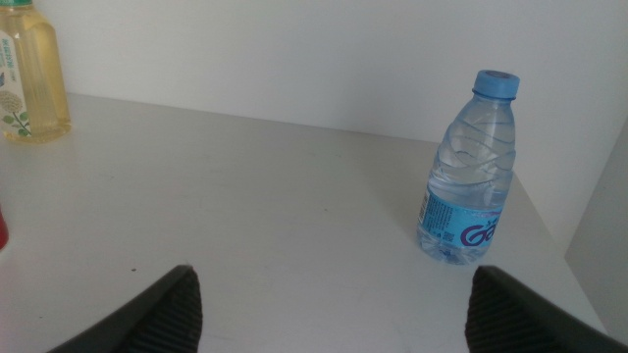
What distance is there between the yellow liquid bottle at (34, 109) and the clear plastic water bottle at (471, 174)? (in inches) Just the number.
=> 18.8
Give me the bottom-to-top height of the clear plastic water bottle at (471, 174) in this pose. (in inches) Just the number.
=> 6.4
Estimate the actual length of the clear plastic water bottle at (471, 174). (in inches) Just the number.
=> 6.4
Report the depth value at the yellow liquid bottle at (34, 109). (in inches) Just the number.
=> 20.1
